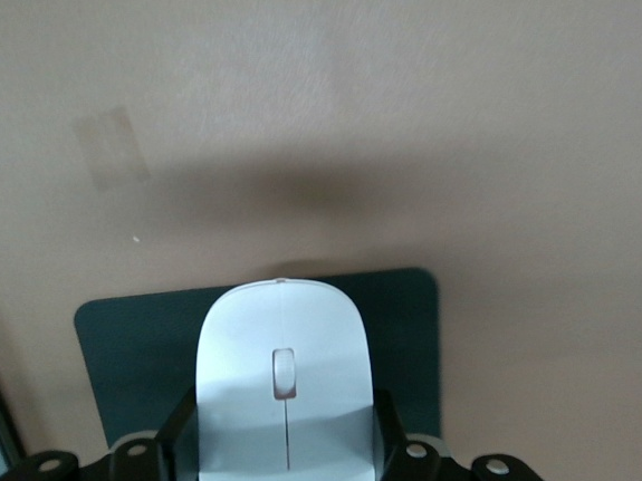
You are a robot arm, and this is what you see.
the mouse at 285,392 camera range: 13cm
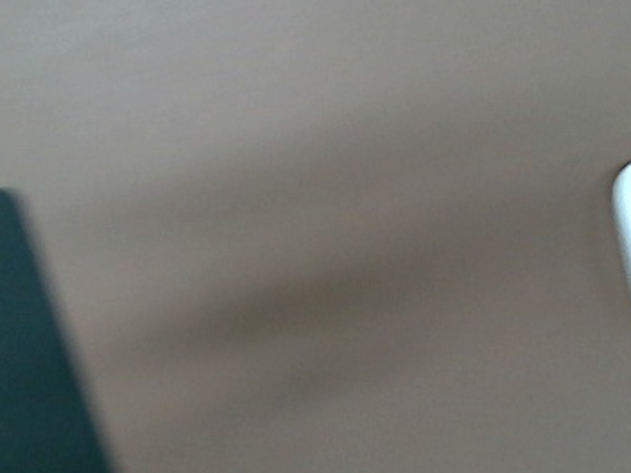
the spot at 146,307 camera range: 40cm
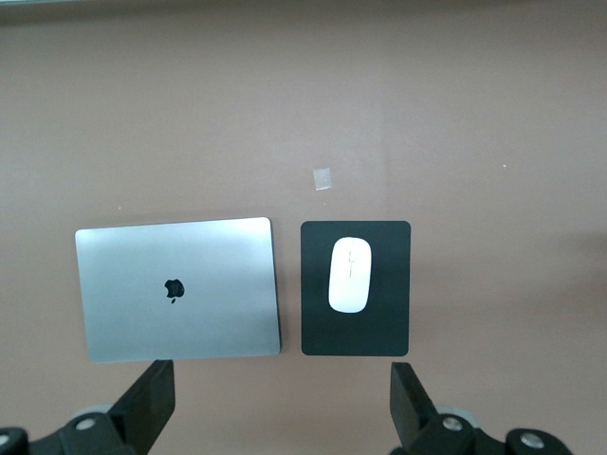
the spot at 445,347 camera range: 56cm
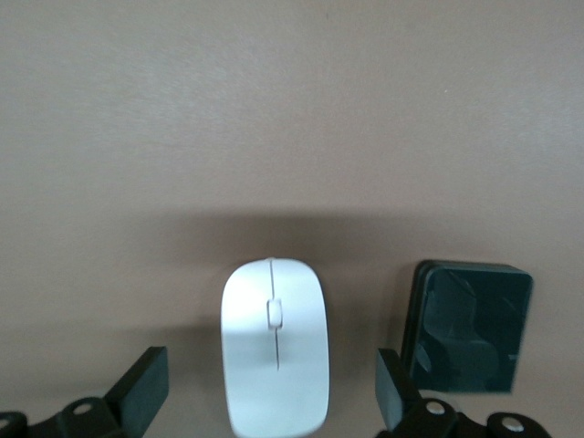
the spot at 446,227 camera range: 22cm
